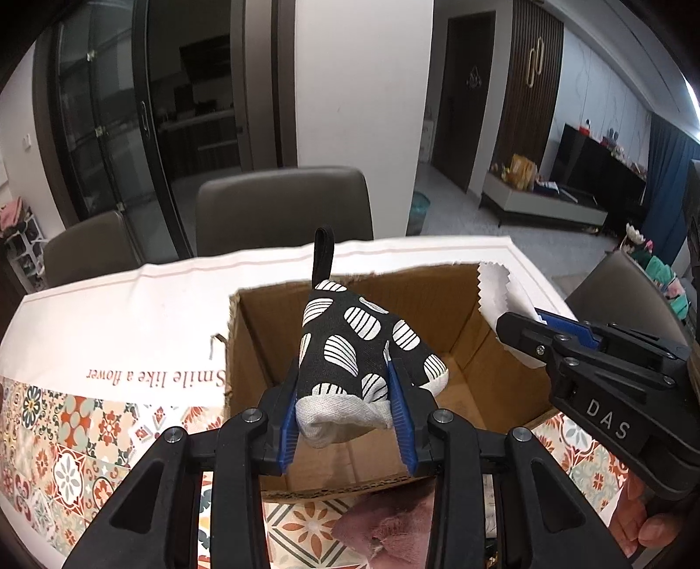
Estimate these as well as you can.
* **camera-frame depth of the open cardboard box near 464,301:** 257mm.
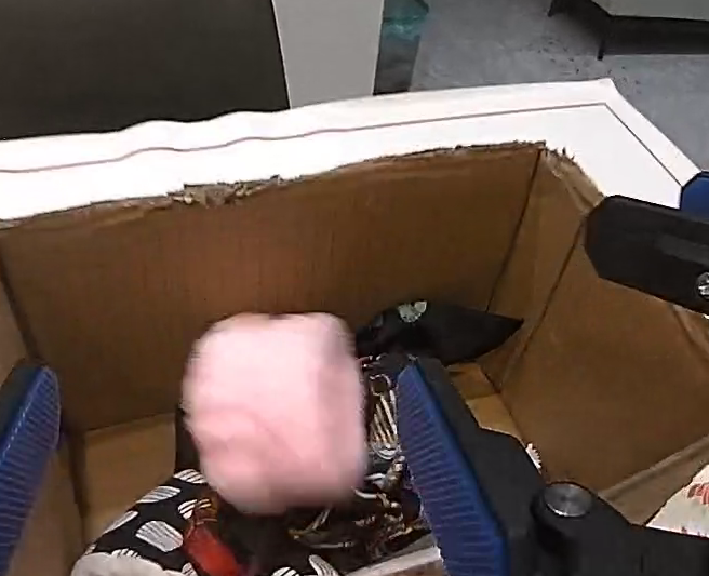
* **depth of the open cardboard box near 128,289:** 249mm.
